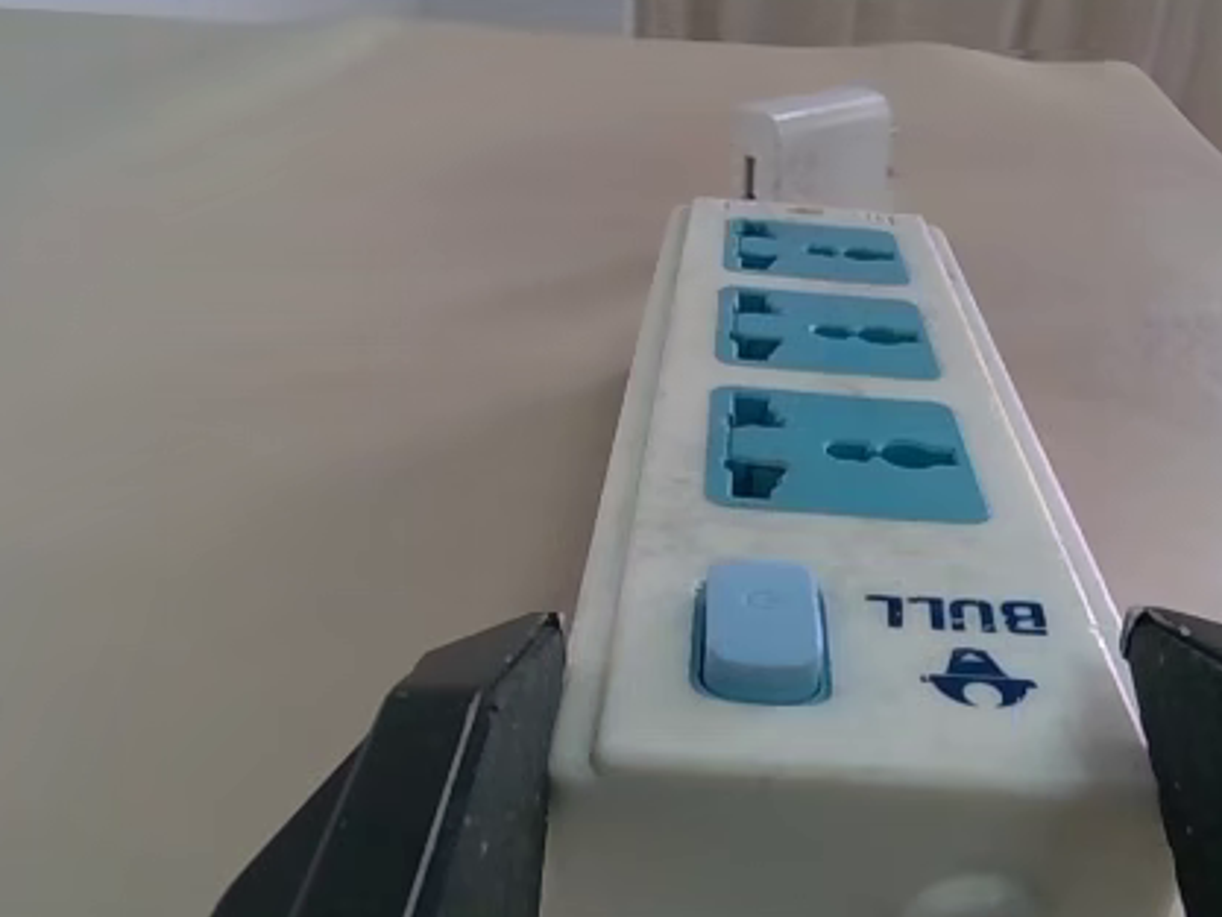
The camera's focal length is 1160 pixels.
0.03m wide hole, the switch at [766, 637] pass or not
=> Yes
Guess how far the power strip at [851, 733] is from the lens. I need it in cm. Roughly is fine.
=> Approx. 10cm
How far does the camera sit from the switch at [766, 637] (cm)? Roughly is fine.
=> Approx. 10cm
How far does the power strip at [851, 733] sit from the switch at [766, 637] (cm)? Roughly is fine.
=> Approx. 1cm
